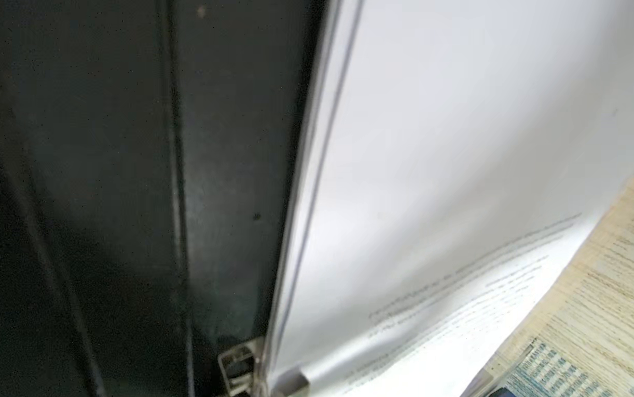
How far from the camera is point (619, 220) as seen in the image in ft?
1.669

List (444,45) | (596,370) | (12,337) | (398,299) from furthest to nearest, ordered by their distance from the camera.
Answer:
(596,370) > (398,299) > (444,45) > (12,337)

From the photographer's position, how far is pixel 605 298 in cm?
56.9

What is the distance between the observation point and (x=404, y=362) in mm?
164

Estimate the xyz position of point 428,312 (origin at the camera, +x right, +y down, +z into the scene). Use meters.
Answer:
(0.040, 0.041, 0.144)

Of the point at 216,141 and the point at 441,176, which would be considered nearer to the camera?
the point at 216,141

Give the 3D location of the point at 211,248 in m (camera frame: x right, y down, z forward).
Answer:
(-0.020, 0.009, 0.062)

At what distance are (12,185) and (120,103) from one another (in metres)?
0.016

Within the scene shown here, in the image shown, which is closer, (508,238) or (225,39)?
(225,39)

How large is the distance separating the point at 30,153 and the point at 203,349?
0.055 meters

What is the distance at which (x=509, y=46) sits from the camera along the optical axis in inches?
2.93

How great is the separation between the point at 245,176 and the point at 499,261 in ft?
0.429

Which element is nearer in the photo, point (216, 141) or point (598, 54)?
point (216, 141)

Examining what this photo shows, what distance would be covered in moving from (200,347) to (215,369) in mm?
12

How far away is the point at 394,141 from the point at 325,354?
0.069 meters

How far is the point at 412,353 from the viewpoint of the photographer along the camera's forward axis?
162mm

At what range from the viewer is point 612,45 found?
0.099 meters

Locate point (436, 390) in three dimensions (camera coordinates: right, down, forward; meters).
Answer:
(0.076, 0.121, 0.252)

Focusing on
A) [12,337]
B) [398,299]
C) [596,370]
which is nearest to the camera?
[12,337]

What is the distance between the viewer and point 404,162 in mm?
76

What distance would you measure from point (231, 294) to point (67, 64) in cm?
5.1

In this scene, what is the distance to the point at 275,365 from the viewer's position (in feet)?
0.306

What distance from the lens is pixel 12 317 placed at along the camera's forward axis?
42 mm
